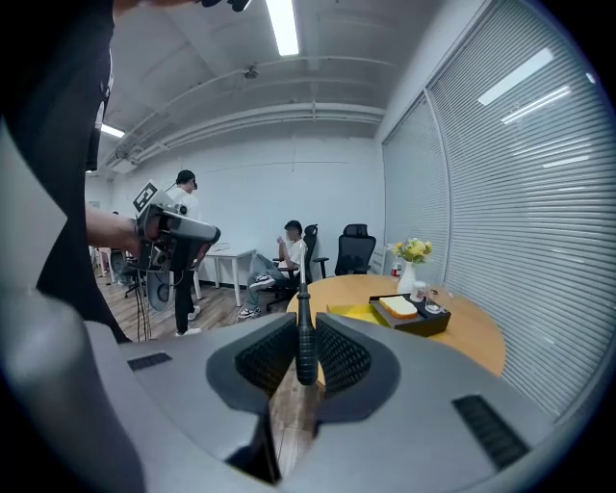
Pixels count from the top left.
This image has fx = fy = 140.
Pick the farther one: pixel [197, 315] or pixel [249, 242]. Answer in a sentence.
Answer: Of the pair pixel [197, 315] and pixel [249, 242], the one farther out is pixel [249, 242].
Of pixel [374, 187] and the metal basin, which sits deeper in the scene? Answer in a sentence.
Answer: I'd need a view that shows the metal basin, and this one doesn't.
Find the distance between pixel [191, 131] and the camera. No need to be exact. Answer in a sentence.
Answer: From where the picture was taken, pixel [191, 131] is about 1.7 m away.
